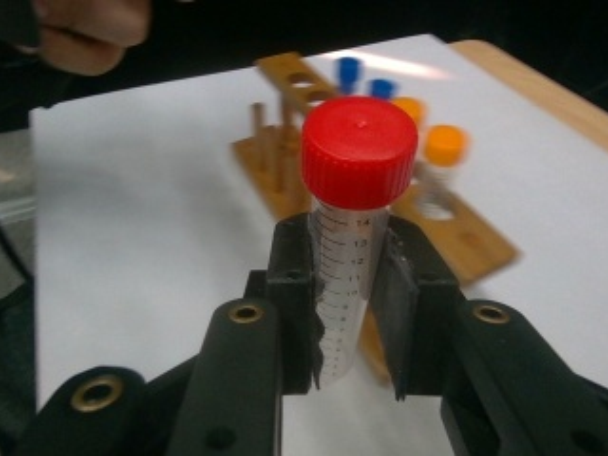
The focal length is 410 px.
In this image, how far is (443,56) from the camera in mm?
529

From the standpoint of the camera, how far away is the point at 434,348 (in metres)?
0.076

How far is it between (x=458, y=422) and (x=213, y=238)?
264mm

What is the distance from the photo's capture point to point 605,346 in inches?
10.16

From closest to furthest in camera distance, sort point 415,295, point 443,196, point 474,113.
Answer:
point 415,295, point 443,196, point 474,113

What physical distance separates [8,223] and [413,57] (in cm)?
121.5

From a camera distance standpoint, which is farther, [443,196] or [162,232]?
[162,232]

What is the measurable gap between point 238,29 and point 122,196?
3.016 feet

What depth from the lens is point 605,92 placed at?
1.303 meters

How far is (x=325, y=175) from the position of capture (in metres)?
0.059

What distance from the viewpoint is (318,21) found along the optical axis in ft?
4.014

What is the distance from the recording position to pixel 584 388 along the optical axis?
5.3 cm

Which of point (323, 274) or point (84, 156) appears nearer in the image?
point (323, 274)

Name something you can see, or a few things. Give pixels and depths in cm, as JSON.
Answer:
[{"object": "wooden rack", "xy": [472, 244], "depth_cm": 20.2}, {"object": "red cap", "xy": [360, 151], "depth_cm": 5.7}]

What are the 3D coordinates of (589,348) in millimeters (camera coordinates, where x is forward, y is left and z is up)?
(257, -179, -76)

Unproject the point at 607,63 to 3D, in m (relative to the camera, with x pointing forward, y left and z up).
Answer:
(1.254, -0.926, 0.503)

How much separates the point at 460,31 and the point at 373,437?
1.602m

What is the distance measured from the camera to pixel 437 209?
21.6cm
